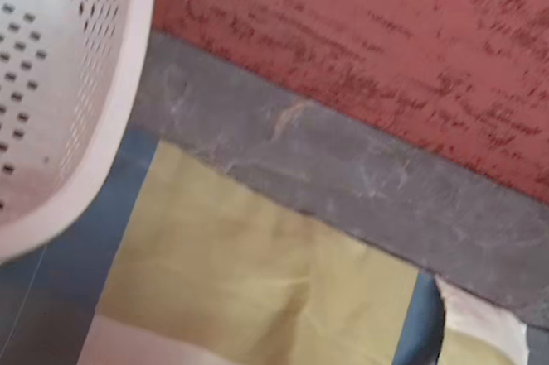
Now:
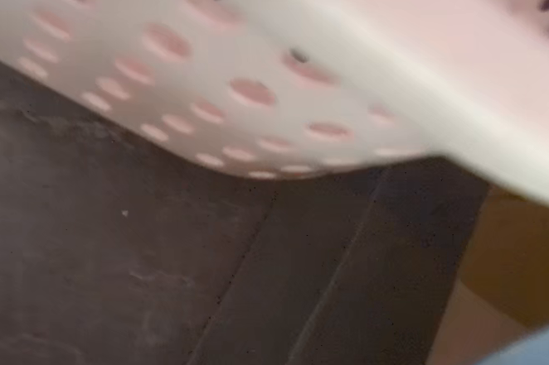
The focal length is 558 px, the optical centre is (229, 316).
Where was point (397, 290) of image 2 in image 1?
[58, 317]
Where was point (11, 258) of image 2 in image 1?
out of view
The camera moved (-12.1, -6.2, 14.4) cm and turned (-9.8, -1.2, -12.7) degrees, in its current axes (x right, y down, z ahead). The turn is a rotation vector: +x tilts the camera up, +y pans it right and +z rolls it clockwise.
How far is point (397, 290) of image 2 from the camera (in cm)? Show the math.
In image 1: (58, 317)
Lens distortion: small
Corrected for the turn = (58, 317) rotated by (9.8, 1.2, 12.7) degrees = (82, 185)
Disparity in x = 82 - 397 = -315 px
Pixels from centre = 82 - 229 = -147 px
Depth = (focal length * move right - pixels from centre * move ahead) / disparity = (558 * (-12.1) - (-147) * 14.4) / (-315) = (-6751.8 - (-2116.8)) / (-315) = -4635 / (-315) = 14.7 cm
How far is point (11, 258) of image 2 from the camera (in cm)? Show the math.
In image 1: out of view, so can't triangulate
Depth ≈ 10.9 cm
